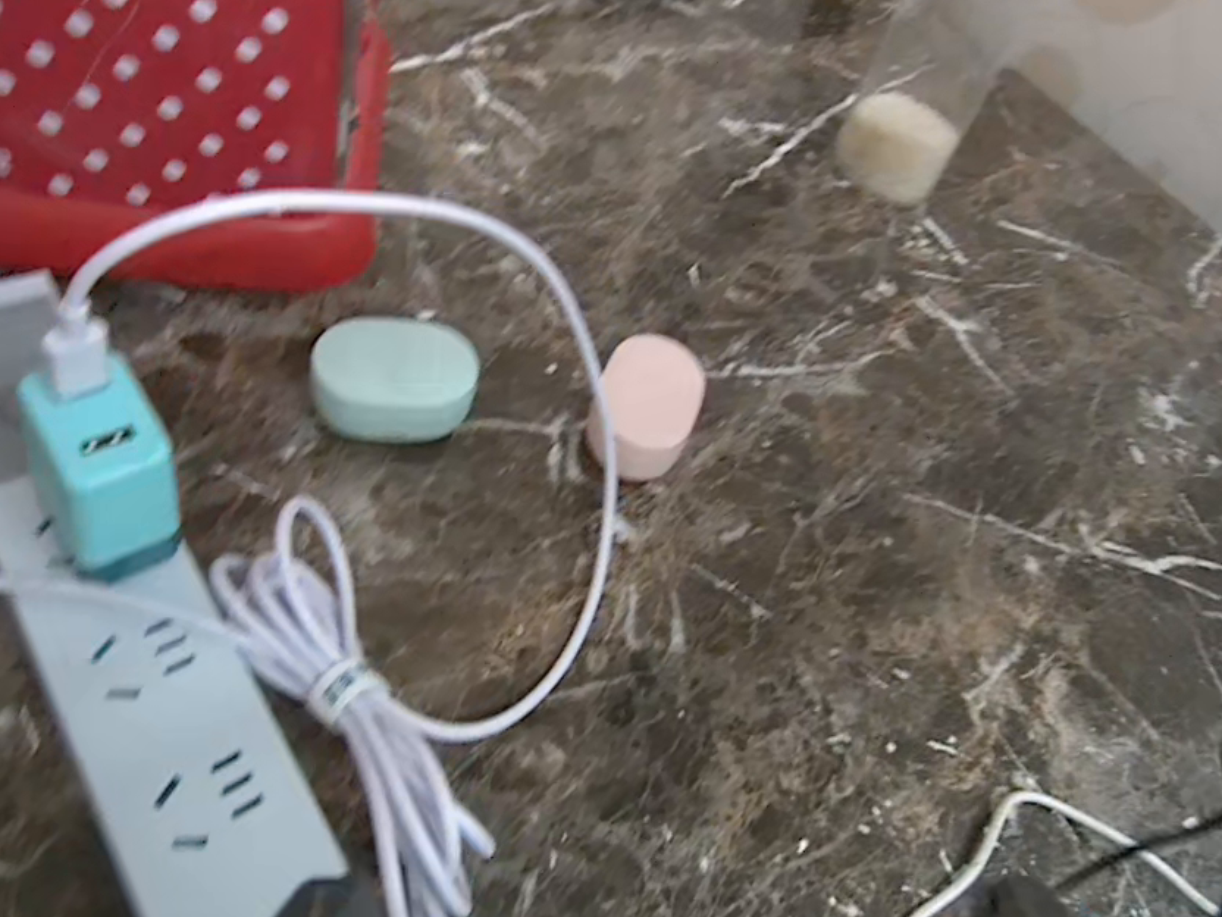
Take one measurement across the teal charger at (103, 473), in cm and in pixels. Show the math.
True span ~ 4.7 cm
Edges: (84, 393), (127, 573)
Span in the image = sqrt((127 - 84)**2 + (573 - 393)**2) = 185 px
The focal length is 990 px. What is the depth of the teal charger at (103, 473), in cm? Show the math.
Distance from the camera = focal length * true span / span in the image = 990 * 4.7 / 185 = 25.2 cm
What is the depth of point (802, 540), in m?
0.40
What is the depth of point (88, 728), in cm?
24.8
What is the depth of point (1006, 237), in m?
0.60
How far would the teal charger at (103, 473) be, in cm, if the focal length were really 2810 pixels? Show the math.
Distance from the camera = focal length * true span / span in the image = 2810 * 4.7 / 185 = 71.4 cm
